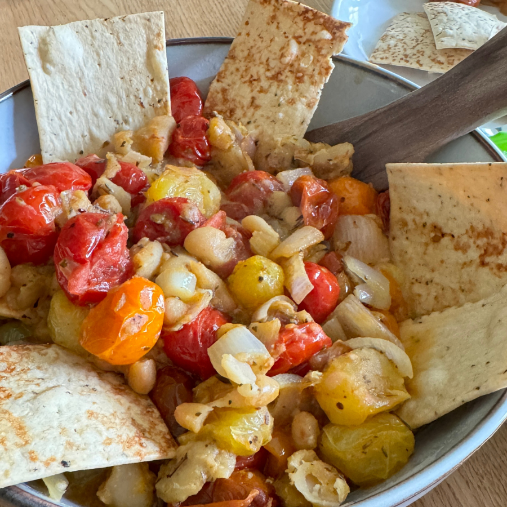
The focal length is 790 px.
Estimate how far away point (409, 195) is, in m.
0.304
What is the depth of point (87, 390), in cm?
25.2
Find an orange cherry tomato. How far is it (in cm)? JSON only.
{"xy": [124, 323], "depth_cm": 25.3}
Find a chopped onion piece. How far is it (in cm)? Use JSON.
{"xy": [386, 350], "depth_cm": 27.0}
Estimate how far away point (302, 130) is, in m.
0.345
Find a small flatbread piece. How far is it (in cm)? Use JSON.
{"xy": [95, 80], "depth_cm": 33.6}
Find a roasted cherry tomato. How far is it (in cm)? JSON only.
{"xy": [92, 257], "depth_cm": 26.9}
